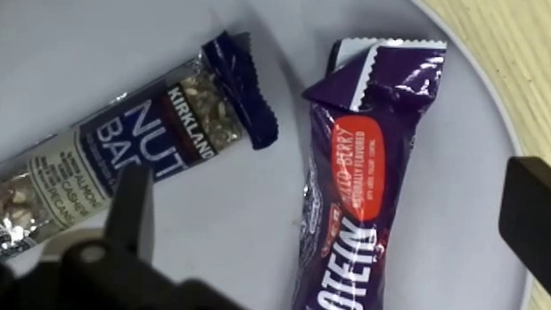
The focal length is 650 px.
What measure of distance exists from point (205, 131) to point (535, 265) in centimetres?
12.6

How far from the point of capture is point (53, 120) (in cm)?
25.6

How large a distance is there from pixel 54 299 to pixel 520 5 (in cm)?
21.2

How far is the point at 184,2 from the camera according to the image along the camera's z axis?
0.244 metres

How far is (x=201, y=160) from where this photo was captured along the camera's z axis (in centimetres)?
24.7

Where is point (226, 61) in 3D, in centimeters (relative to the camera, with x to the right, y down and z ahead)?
(-1.8, -3.5, 24.1)

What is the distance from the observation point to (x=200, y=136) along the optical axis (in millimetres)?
241

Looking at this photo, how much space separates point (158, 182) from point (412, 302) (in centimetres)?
11.9

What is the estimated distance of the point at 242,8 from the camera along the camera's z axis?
0.807 feet

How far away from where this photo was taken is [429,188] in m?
0.270

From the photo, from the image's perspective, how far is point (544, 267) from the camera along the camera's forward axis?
0.148 m

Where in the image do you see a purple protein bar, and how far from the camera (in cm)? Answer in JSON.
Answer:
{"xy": [364, 174], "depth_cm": 23.5}

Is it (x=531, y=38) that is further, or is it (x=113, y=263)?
(x=531, y=38)

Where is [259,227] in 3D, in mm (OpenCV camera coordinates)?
(-7, 30, 272)

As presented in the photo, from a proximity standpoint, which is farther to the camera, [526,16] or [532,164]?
[526,16]

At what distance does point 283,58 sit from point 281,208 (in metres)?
0.062

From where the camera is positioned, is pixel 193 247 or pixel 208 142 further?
pixel 193 247

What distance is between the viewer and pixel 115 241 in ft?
0.385

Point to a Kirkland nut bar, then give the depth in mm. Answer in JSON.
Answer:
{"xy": [76, 165], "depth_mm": 241}
